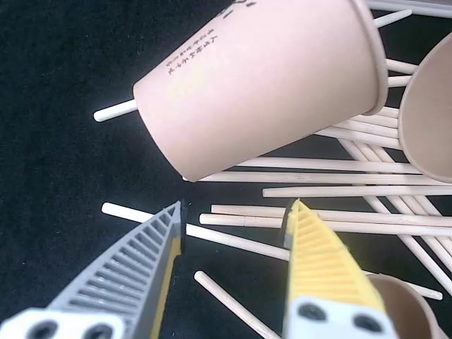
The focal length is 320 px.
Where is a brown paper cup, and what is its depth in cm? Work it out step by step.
Position in the image: (277, 70)
Opposite edges: (142, 118), (376, 30)
Span in the image = √((376 - 142)² + (118 - 30)²) = 250 px
Physical span ≈ 9.4 cm
Distance = focal length · physical span / span in the image = 320 · 9.4 / 250 = 12.0 cm
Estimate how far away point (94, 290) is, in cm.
8.4
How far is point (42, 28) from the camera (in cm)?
18.5
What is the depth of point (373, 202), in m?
0.183
